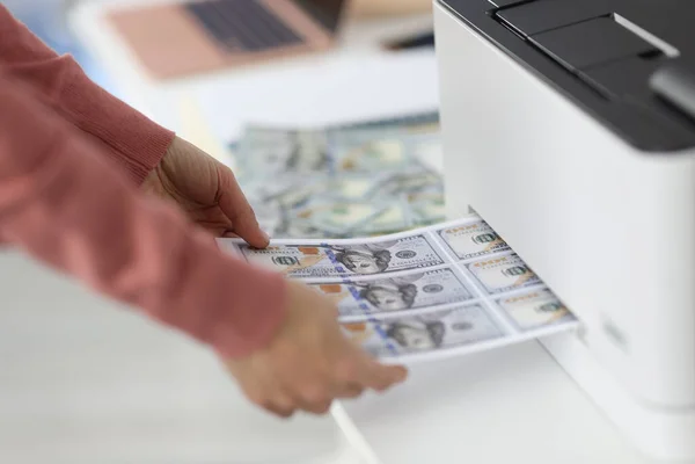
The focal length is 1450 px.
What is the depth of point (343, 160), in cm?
142.0
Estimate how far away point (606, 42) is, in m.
0.959
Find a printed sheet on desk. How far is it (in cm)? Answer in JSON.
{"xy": [421, 289], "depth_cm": 101.3}
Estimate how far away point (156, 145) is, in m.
1.116
